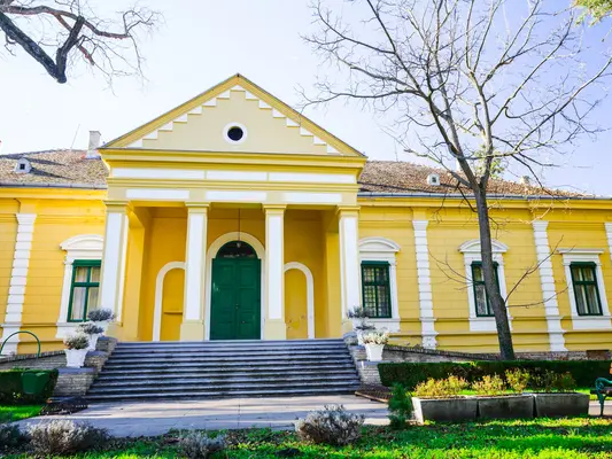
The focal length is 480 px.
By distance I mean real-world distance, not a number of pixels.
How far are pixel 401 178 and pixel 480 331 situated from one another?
7.00 metres

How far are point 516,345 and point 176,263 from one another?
1269 centimetres

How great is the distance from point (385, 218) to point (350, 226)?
3103mm

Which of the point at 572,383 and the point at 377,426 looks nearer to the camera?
the point at 377,426

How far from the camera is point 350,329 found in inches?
554

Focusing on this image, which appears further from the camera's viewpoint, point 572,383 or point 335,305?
point 335,305

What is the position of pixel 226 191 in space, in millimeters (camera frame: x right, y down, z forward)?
(-2514, -1226, 15344)

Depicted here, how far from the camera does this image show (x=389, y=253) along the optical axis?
17.7 meters

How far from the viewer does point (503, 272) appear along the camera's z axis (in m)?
18.0

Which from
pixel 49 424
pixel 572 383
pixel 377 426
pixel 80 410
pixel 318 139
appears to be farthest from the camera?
pixel 318 139

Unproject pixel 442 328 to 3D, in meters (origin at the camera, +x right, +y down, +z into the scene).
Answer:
(4.90, 3.56, 17.15)

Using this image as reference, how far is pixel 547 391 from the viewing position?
7.53 metres

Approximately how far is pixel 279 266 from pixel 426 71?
278 inches

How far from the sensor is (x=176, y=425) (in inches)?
289

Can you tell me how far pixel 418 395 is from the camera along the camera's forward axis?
7400mm

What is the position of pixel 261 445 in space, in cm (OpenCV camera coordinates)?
(-52, 252, 562)

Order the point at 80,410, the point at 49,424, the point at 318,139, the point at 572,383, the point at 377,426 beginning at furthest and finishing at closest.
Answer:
the point at 318,139
the point at 80,410
the point at 572,383
the point at 377,426
the point at 49,424

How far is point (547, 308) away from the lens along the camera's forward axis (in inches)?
697

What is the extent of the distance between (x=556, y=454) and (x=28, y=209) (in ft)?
56.7

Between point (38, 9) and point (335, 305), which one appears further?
point (335, 305)

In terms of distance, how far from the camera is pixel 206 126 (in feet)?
51.7

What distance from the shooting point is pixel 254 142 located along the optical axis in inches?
623

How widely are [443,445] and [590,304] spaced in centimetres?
1581
